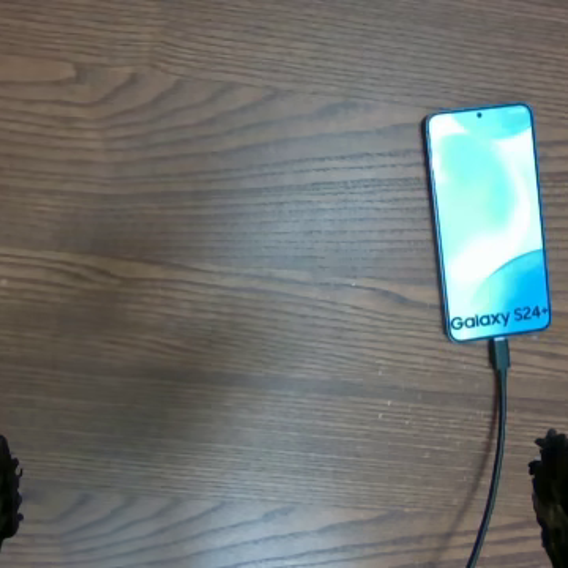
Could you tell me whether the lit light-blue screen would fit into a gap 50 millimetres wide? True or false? False.
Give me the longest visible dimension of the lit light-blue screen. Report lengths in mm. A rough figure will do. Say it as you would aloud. One hundred fifty-three millimetres.
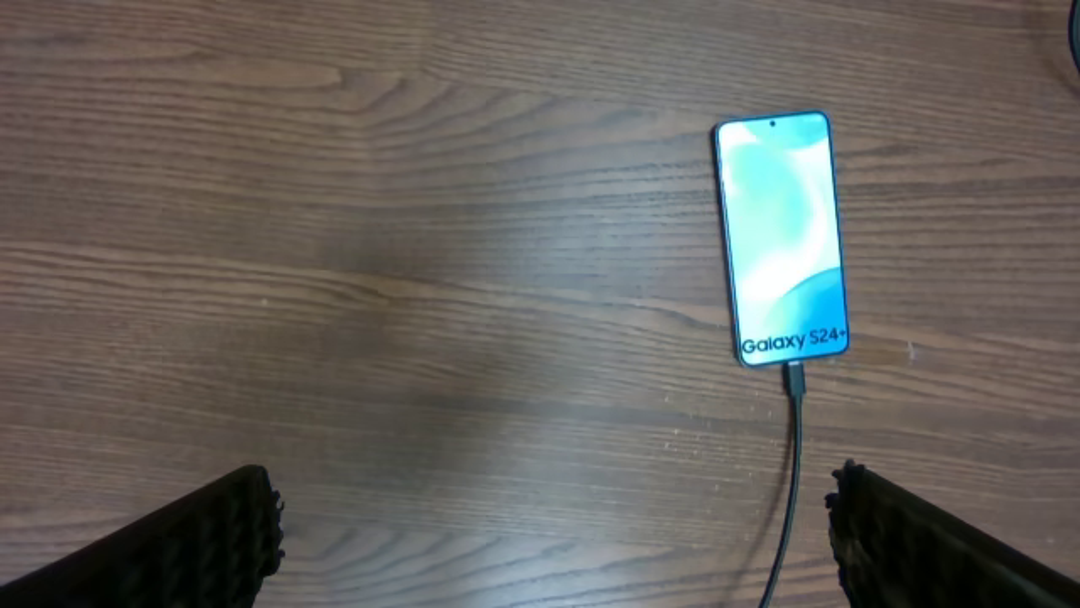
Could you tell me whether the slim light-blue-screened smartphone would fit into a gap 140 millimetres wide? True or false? True.
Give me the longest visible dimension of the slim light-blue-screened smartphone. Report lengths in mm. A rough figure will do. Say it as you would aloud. One hundred fifty-five millimetres.
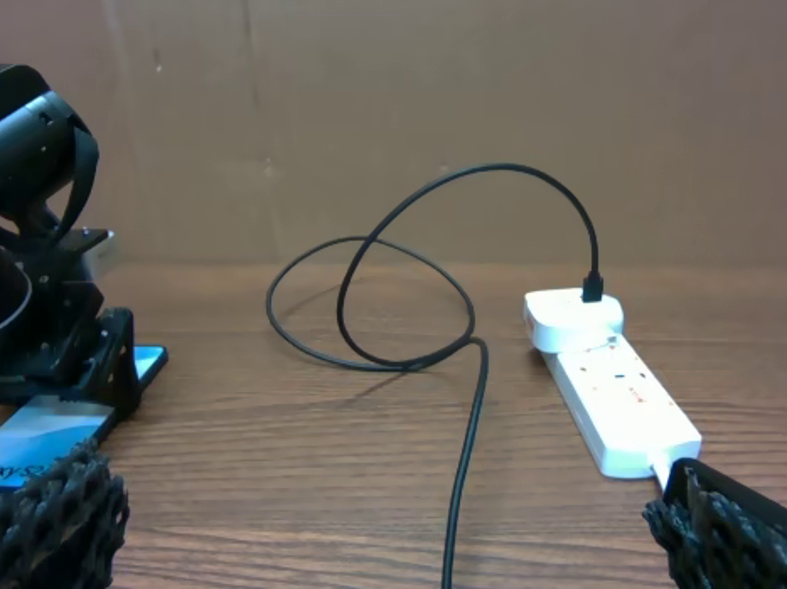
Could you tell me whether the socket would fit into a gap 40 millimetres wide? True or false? False.
